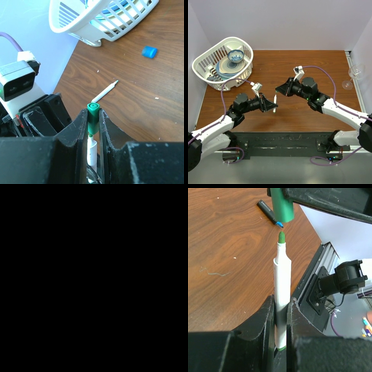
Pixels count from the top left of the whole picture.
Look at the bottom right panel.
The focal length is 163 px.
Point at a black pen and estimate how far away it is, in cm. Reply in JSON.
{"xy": [268, 210], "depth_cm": 45.1}
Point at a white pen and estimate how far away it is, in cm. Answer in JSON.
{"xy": [282, 276], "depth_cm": 11.2}
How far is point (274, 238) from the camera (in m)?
0.451
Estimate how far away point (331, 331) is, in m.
0.506
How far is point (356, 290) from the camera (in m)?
0.458
